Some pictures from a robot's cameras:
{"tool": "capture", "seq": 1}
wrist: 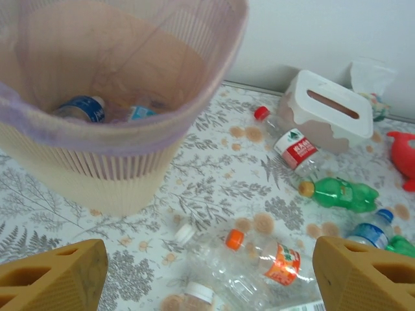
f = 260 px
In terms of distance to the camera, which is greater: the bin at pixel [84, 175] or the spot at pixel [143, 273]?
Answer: the spot at pixel [143, 273]
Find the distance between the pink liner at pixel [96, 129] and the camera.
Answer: 14.3 cm
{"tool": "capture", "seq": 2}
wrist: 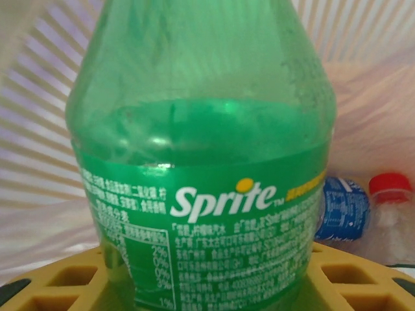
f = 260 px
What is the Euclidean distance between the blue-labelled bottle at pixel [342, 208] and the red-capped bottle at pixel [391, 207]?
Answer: 3.7 cm
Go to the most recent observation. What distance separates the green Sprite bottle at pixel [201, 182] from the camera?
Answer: 4.7 cm
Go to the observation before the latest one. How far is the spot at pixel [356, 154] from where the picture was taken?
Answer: 62.2 cm
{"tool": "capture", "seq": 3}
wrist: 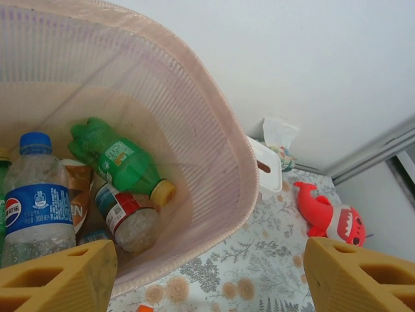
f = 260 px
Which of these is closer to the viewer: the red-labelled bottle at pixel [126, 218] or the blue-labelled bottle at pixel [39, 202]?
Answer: the blue-labelled bottle
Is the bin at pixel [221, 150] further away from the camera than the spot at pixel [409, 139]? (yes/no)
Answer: no
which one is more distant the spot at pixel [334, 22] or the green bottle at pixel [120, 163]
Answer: the spot at pixel [334, 22]
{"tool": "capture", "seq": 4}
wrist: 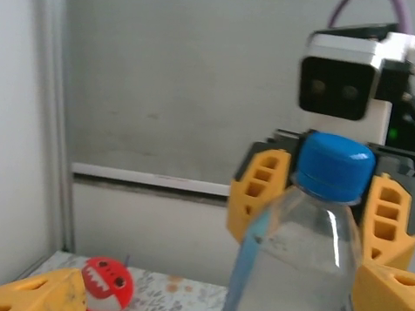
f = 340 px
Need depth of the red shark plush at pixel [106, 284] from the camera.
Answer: 67.3 cm
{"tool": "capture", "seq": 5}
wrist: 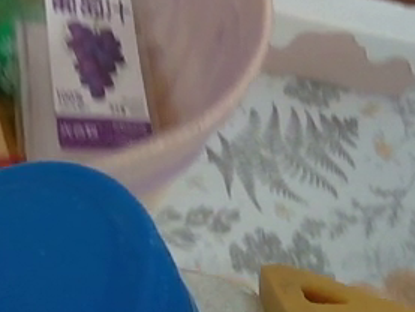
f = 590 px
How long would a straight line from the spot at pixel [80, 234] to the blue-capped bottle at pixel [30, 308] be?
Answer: 0.9 cm
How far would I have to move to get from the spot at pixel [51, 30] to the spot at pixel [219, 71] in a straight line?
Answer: 9.2 cm
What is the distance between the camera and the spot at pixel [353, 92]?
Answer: 60.7 cm
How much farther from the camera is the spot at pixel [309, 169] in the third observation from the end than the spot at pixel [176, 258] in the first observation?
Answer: 48.4 cm
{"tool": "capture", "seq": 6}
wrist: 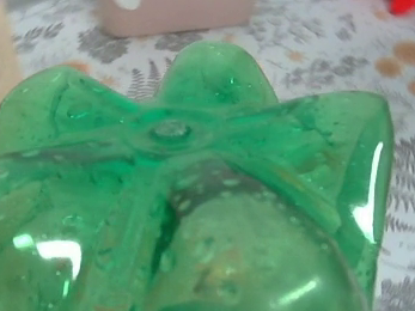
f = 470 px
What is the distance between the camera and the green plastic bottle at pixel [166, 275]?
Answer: 6.0 cm
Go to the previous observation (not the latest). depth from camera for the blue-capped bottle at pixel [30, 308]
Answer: 5.7 cm
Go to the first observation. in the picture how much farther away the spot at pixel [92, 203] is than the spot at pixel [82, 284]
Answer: 26.9 cm
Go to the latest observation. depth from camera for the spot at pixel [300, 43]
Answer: 56.4 cm
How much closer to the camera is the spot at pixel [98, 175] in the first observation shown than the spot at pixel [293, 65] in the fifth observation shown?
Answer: 35.7 cm
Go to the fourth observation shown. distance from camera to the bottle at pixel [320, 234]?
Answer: 14.7 cm
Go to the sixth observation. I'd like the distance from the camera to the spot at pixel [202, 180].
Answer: 6.7 cm
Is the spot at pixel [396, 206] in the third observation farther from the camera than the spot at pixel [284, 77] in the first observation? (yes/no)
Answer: yes
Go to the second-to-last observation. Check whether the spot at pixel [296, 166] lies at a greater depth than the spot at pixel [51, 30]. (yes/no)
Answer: yes
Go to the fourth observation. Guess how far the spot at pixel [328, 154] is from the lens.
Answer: 14.1 cm
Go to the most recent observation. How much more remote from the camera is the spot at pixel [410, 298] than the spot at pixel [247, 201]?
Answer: 33.6 cm
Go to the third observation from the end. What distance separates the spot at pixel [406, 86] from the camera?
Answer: 18.3 cm
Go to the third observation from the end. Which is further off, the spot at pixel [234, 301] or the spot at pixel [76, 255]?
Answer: the spot at pixel [76, 255]
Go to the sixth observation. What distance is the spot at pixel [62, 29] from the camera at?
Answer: 54.2 cm
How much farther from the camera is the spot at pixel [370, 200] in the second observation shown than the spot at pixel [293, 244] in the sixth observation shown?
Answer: 17.8 cm
